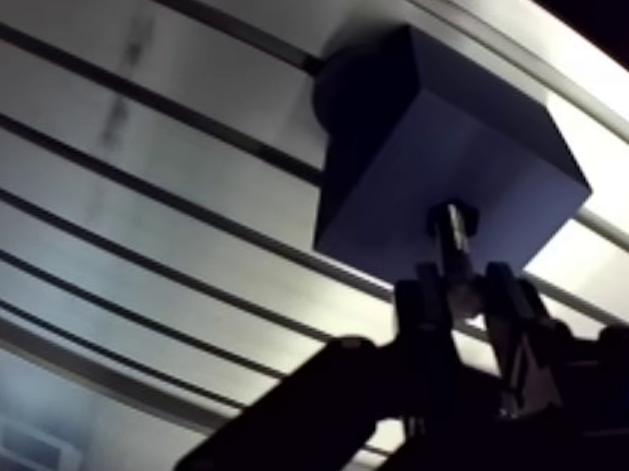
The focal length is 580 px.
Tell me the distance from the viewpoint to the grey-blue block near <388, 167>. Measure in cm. About 18.9 centimetres from the camera.
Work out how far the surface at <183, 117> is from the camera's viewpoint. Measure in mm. It's 266 millimetres away.
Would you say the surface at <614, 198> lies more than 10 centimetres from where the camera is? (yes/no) Yes.
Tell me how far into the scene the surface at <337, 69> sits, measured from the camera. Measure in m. 0.230 metres or so.
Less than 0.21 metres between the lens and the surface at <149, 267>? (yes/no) No.
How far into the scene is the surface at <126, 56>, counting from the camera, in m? Roughly 0.244 metres.
